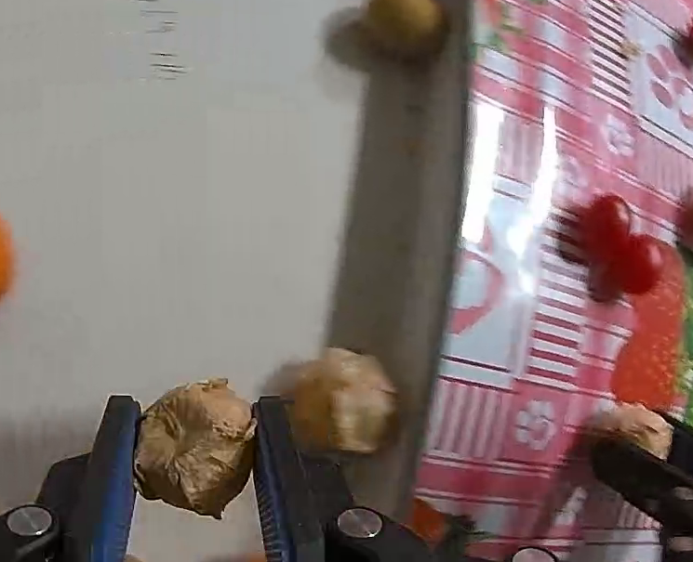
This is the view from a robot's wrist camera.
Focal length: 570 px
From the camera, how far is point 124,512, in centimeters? Approximately 8.7 cm.
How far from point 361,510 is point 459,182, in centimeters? ~10.2 cm
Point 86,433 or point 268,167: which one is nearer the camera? Point 86,433 is closest.
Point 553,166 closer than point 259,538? No
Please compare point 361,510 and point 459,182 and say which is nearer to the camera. Point 361,510, it seems.
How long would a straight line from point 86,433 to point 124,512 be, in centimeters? Approximately 7.3 cm.
